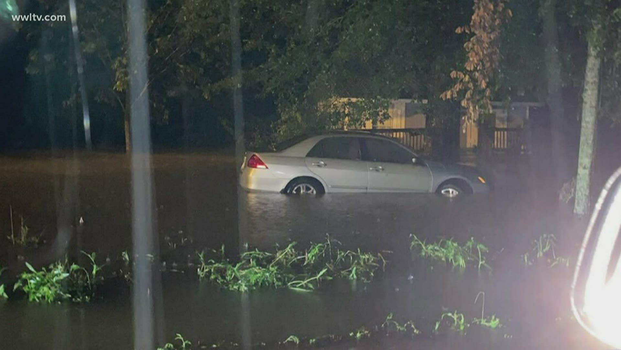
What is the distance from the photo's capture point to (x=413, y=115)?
2841 centimetres

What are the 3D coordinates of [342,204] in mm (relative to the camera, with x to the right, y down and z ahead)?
(574, 527, 14195)

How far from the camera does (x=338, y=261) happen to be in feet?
30.5

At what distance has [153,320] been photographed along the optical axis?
709 centimetres

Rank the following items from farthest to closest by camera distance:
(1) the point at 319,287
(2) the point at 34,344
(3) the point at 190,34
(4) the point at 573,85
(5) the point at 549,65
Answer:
(3) the point at 190,34 → (4) the point at 573,85 → (5) the point at 549,65 → (1) the point at 319,287 → (2) the point at 34,344

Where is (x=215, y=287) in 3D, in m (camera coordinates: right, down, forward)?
(-1.00, 1.19, 8.35)

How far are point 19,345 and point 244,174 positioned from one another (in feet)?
30.9

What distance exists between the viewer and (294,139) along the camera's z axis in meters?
15.8

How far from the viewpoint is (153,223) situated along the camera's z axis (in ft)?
40.0

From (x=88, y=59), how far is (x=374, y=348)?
73.1ft

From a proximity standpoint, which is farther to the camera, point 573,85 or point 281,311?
point 573,85

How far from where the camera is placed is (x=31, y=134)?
33906 mm

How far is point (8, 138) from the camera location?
32812 mm

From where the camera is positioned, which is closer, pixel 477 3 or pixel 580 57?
pixel 477 3

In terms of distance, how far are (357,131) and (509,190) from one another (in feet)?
11.7

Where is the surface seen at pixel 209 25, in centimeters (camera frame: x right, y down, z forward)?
(-277, -410, 2166)

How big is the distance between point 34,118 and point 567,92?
78.2 feet

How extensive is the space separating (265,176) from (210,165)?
869 centimetres

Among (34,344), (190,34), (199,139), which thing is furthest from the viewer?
(199,139)

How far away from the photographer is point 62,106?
108 feet

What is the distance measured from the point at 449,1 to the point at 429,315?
8110 mm

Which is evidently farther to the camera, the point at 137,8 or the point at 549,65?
the point at 137,8

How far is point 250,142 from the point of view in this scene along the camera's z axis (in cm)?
3050
